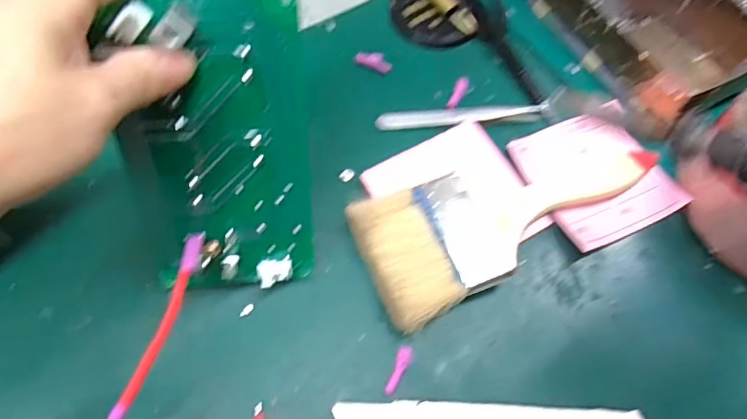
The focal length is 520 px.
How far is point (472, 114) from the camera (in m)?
0.344
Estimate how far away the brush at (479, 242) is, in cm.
30.9
